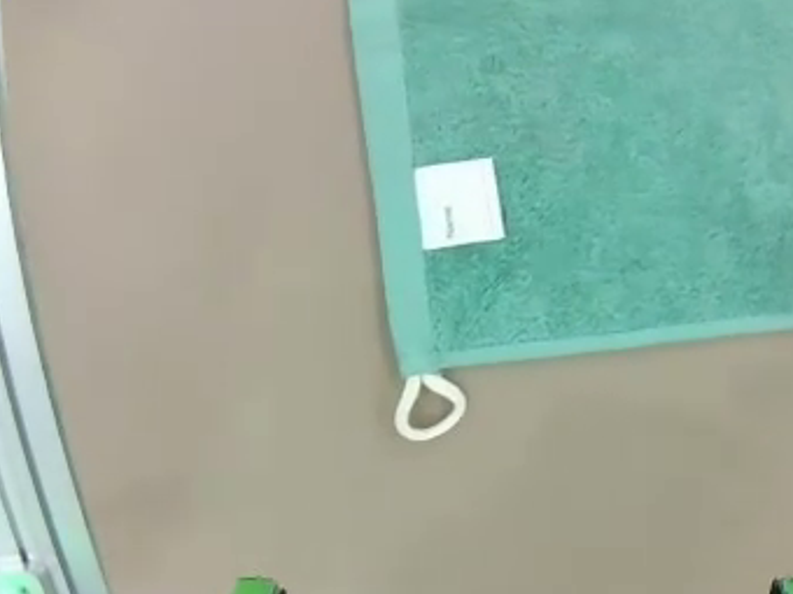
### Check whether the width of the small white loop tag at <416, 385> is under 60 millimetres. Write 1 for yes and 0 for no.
1

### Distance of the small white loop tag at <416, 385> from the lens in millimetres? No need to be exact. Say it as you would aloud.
three hundred forty-two millimetres

